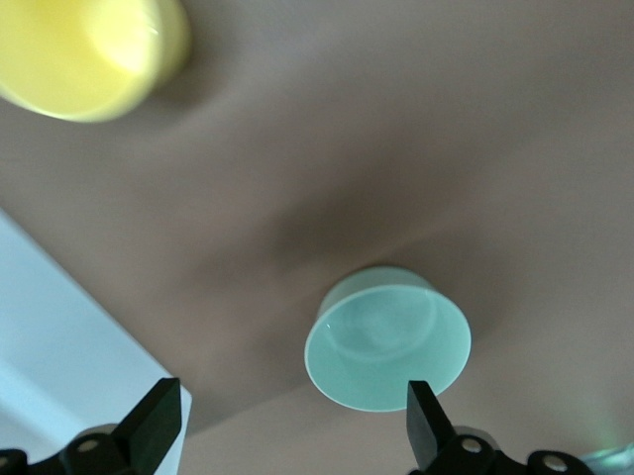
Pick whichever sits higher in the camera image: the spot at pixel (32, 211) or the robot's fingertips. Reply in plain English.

In the camera image, the spot at pixel (32, 211) appears higher than the robot's fingertips.

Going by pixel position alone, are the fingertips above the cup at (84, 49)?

No.

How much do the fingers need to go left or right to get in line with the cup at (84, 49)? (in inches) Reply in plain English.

The horizontal offset in the image from the tool tip to the cup at (84, 49) is 4.7 inches to the left.

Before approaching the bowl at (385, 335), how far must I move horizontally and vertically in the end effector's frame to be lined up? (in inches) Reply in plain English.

Aligning the claw with the bowl at (385, 335) in the tool frame takes 2.6 inches to the right and 1.3 inches down.

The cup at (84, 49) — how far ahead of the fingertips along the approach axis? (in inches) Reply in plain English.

Measured along the approach axis, the fingertips are short of the cup at (84, 49) by 2.3 inches.

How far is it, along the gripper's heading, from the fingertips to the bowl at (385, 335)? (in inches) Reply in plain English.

The forward distance from the fingertips along the tool axis to the bowl at (385, 335) is 6.5 inches.

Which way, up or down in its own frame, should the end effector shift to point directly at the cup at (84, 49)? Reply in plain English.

For pointing at the cup at (84, 49), the required vertical shift in the gripper's frame is up.

